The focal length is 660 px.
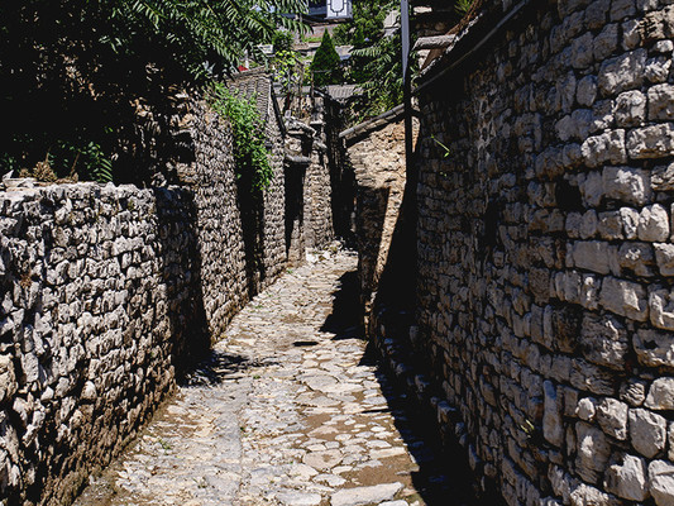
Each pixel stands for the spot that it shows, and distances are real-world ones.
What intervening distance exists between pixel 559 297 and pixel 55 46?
243 inches

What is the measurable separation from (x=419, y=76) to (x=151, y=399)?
408cm

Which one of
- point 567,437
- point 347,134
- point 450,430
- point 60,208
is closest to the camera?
point 567,437

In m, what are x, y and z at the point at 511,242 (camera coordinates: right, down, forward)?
(1.06, -0.07, 4.03)

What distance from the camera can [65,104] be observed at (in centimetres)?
717

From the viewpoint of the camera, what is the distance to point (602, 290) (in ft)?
9.25

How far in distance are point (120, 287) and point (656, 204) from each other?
435 centimetres

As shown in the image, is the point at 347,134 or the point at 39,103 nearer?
the point at 39,103

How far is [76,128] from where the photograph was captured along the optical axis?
7.06 metres

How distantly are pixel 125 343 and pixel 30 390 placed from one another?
70.8 inches

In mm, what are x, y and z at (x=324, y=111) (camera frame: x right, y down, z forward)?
(-485, -5378, 25121)

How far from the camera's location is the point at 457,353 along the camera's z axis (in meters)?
5.43

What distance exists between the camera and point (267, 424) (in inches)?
257

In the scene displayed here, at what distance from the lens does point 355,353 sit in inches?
358

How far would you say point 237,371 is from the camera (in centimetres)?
826

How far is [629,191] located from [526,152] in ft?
3.76

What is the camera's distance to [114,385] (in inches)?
205

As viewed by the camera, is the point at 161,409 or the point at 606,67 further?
the point at 161,409

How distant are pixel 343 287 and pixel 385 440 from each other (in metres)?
8.32

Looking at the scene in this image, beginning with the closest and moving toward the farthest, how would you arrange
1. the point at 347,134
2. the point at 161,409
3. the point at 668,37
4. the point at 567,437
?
the point at 668,37
the point at 567,437
the point at 161,409
the point at 347,134

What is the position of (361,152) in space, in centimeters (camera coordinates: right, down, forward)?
(31, -130, 854)

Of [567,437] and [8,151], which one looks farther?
[8,151]

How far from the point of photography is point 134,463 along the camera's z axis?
17.1ft
